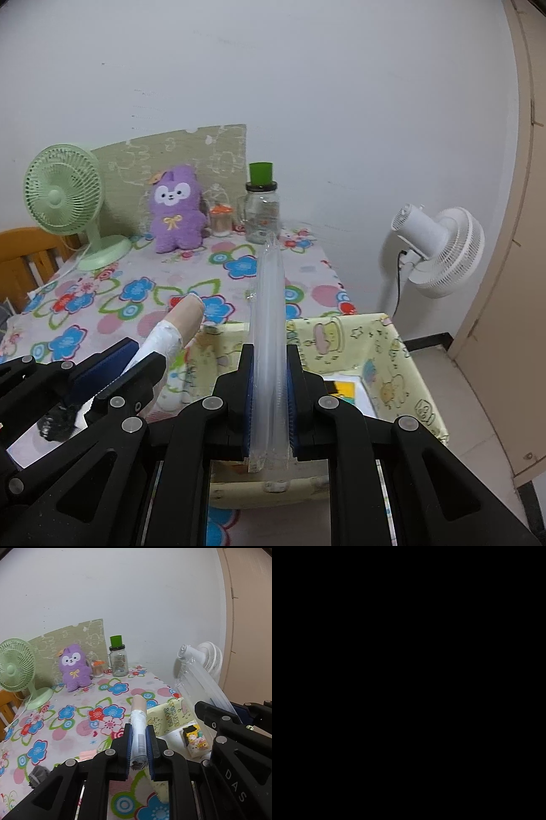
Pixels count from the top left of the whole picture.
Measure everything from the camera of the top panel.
Query: Of the white floor fan at (438, 248) and the spot at (77, 299), is the latter farther from the camera?
Result: No.
Query: Does the camera see the yellow printed fabric basket at (391, 348) from a shorter distance than the purple plush at (178, 214)?
Result: Yes.
Query: Is the spot at (321, 184) more in the foreground than the spot at (110, 249)?
Result: No.
Query: The spot at (405, 224) — depth? Use cm. Tell me briefly.
Result: I'd estimate 60.0 centimetres.
Query: What's the depth of the spot at (275, 173) in this frame? Use cm. Tell me briefly.
Result: The depth is 65.8 centimetres.
Query: How far away does the spot at (431, 260) sit from the point where this was shot? Use cm. Tell me briefly.
Result: Depth: 62.0 centimetres.
Query: Is the spot at (65, 233) less than 94 centimetres out from the lens?
Result: Yes.
